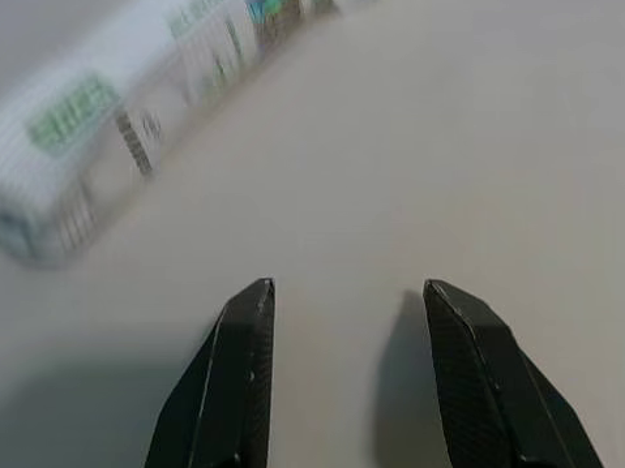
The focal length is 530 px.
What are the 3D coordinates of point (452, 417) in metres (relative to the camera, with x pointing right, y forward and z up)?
(0.023, 0.087, -0.030)

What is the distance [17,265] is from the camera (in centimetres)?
14.1

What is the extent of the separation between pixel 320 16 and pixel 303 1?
1.3 centimetres

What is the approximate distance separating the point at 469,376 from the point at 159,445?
45 millimetres

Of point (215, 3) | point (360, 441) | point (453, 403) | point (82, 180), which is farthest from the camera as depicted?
point (215, 3)

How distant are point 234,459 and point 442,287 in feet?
0.185

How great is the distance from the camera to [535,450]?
0.217 ft

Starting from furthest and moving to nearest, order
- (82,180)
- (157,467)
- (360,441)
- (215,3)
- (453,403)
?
1. (215,3)
2. (82,180)
3. (360,441)
4. (453,403)
5. (157,467)

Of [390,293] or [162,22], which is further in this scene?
[162,22]

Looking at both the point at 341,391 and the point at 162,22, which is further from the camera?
the point at 162,22

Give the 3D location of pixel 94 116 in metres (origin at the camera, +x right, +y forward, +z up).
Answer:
(-0.058, 0.138, 0.031)

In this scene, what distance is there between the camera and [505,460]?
0.068 meters

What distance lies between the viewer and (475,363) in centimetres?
7.8

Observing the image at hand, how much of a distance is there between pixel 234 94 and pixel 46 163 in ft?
0.224

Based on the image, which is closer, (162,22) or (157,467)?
(157,467)

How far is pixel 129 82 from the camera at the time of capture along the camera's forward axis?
0.475 ft

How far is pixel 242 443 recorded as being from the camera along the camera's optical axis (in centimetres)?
6.8

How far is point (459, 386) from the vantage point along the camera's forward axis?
0.084 m

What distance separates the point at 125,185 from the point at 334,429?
3.50 inches

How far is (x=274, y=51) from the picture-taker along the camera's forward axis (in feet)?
0.617

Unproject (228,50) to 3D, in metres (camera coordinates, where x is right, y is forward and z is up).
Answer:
(-0.026, 0.165, 0.058)

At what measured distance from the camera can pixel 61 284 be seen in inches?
5.40
